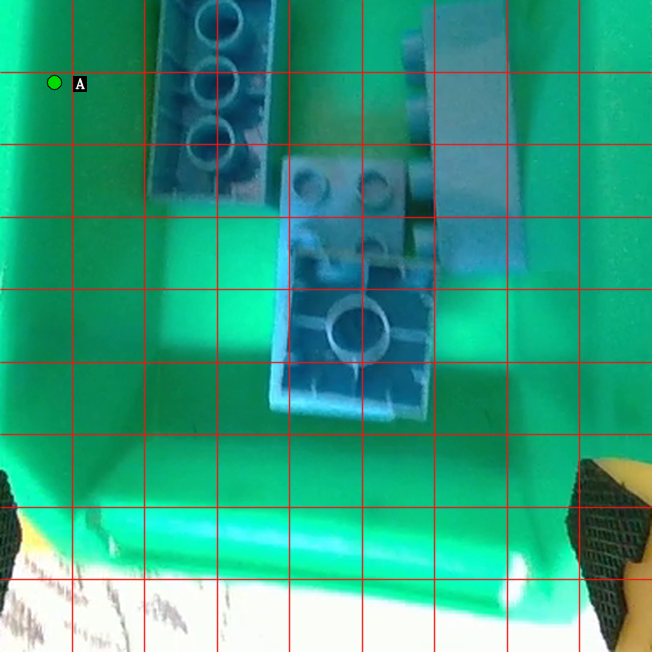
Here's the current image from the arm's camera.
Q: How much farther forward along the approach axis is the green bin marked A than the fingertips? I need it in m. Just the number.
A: 0.071
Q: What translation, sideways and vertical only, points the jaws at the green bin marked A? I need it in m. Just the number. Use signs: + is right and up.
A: [-0.048, 0.042]
